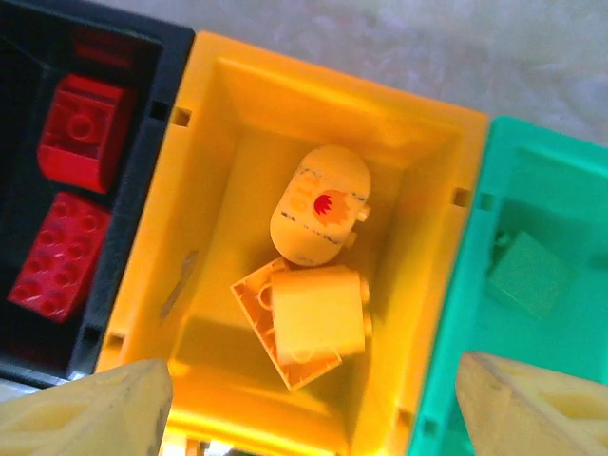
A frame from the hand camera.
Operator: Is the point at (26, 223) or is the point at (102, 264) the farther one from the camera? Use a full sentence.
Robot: Seen from the camera, of the point at (26, 223) and the point at (102, 264) the further one is the point at (26, 223).
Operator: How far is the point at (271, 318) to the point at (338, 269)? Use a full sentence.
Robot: The segment joining the point at (271, 318) and the point at (338, 269) has a length of 4.6 centimetres.
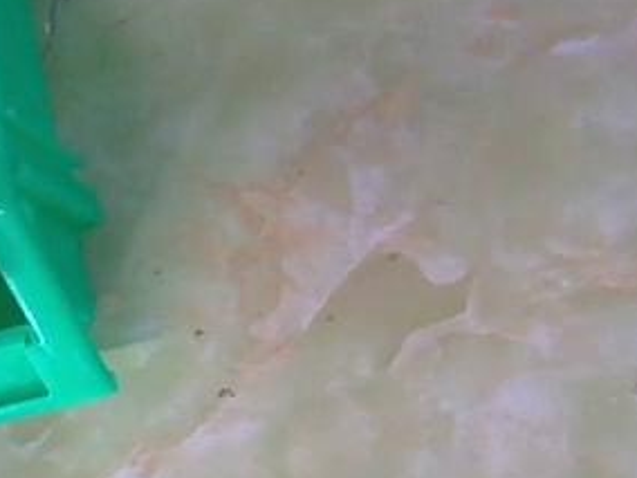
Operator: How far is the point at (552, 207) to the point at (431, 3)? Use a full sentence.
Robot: The segment joining the point at (552, 207) and the point at (431, 3) has a length of 7.2 centimetres.
